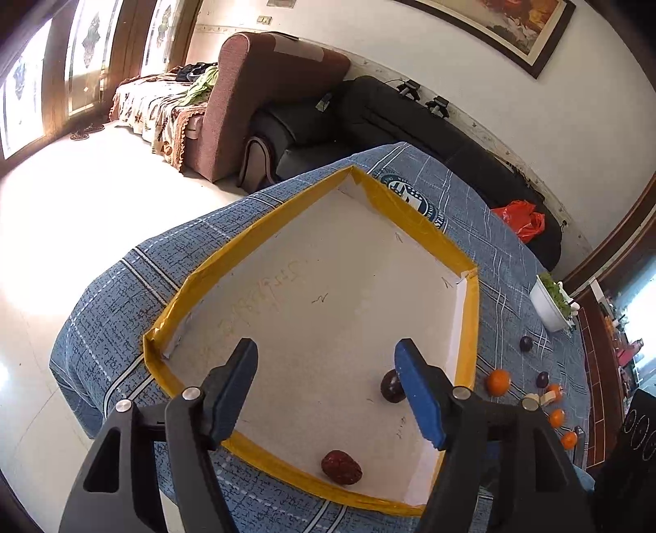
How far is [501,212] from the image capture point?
1.047 meters

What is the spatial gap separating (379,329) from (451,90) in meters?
1.806

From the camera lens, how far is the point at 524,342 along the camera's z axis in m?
0.315

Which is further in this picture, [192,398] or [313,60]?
[313,60]

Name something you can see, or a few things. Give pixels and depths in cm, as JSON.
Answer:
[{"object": "wrinkled red date", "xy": [341, 468], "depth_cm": 13.2}, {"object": "red bag", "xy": [520, 219], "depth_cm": 94.7}, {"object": "dark plum", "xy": [392, 388], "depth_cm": 18.1}]

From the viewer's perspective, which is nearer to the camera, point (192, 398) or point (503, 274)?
point (192, 398)

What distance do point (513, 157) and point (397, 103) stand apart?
2.903ft

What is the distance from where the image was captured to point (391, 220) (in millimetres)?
340

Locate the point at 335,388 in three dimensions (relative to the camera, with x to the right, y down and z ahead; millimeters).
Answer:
(7, 87, 182)

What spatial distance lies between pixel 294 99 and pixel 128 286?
4.993ft

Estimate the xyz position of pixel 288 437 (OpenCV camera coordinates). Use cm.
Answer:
(-2.6, 11.0, 14.5)

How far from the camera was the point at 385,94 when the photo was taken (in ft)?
4.131

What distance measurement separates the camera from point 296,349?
188 mm

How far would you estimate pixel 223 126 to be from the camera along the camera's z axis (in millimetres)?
1050

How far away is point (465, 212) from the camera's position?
0.541 m

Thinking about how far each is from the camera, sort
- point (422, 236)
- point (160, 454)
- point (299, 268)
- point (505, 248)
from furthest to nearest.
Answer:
1. point (505, 248)
2. point (422, 236)
3. point (299, 268)
4. point (160, 454)

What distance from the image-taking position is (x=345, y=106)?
1352 mm

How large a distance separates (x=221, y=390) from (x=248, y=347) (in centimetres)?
2.7
